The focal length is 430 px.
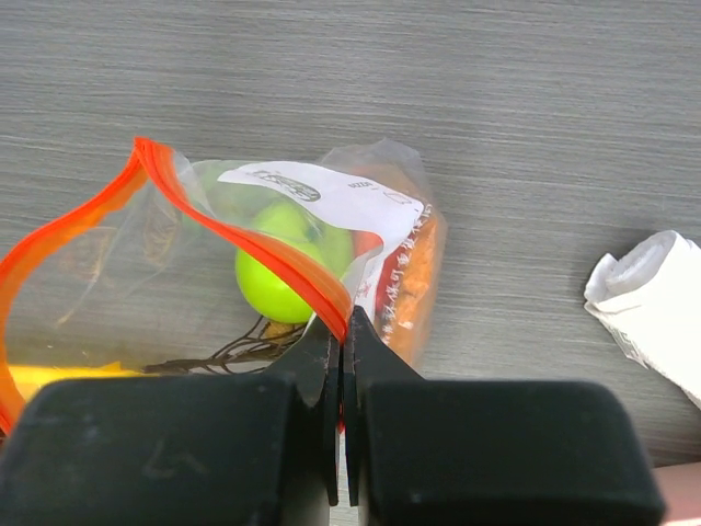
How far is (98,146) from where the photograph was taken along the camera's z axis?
1.213 feet

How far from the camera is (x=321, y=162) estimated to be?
36.0 centimetres

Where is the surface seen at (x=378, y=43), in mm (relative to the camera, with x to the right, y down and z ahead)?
(22, -185, 361)

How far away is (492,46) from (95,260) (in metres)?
0.38

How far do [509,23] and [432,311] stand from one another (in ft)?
0.82

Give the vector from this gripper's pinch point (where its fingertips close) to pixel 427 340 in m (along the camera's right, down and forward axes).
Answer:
(0.065, 0.046, 0.205)

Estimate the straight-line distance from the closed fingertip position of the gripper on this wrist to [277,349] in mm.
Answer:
216

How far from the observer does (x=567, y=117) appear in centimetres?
35.2

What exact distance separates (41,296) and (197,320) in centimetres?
14.1

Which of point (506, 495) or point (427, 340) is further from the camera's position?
point (427, 340)

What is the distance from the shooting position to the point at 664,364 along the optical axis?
307 mm

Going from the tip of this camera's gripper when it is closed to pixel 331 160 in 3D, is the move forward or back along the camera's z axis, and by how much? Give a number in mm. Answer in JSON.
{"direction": "forward", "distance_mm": 210}

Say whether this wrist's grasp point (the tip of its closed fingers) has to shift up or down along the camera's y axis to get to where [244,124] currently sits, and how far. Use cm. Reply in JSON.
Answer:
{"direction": "up", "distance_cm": 13.6}

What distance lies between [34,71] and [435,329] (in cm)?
41.4

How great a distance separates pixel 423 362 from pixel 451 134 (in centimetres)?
19.1

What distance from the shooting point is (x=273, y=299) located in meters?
0.27

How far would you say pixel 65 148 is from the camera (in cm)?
37.1

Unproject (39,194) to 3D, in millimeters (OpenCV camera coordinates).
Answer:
(-273, -59, 371)

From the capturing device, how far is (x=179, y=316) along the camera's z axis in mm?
361

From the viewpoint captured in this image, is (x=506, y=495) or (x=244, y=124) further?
(x=244, y=124)

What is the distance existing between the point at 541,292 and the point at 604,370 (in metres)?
0.08

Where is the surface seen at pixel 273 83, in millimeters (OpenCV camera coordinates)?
(-67, -152, 364)

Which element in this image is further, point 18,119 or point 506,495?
point 18,119

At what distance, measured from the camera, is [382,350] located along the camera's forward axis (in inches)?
3.90

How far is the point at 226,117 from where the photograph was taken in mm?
366
